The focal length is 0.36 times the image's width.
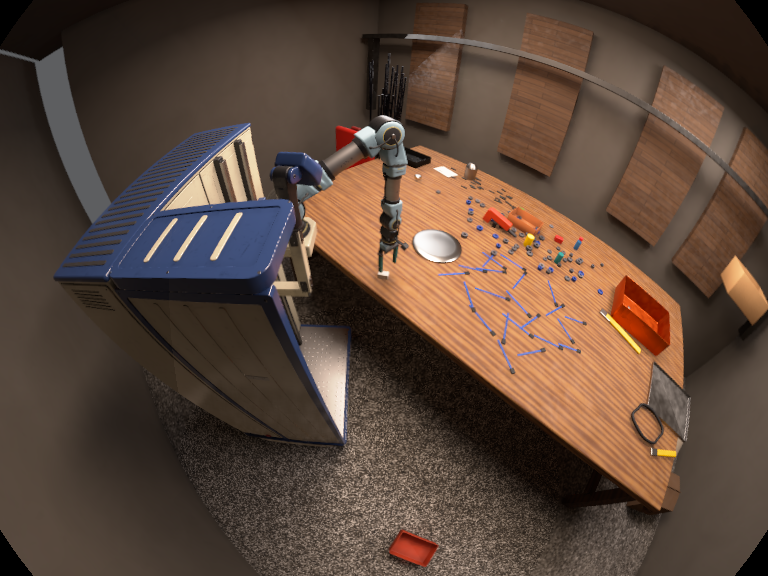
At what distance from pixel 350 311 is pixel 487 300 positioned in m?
1.114

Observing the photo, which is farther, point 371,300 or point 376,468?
point 371,300

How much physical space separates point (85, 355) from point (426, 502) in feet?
6.894

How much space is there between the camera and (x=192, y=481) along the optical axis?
3.623 ft

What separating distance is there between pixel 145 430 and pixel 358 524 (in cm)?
137.1

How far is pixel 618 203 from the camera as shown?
1.609 metres

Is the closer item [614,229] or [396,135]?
[396,135]

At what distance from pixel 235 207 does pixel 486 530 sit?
1878 mm

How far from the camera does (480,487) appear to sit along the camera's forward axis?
1.251 metres

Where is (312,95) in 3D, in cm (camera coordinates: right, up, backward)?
(-75.7, 203.9, -233.2)

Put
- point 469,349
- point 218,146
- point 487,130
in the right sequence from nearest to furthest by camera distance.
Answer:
point 218,146 < point 469,349 < point 487,130

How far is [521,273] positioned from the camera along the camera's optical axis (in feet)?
4.492

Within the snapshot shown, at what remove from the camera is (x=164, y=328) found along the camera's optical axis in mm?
397

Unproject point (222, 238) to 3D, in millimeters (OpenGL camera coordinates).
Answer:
(-234, 72, -345)

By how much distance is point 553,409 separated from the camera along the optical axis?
2.882 ft

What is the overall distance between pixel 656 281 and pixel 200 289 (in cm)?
310.3

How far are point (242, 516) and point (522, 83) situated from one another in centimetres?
368.0

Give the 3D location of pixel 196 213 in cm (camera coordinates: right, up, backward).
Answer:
(-33.2, 13.2, -39.3)

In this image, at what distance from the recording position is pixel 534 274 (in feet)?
4.502

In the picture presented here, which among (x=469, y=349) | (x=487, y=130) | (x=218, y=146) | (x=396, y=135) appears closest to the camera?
(x=218, y=146)

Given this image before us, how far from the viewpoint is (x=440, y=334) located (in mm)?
1101

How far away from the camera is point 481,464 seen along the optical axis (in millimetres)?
1349
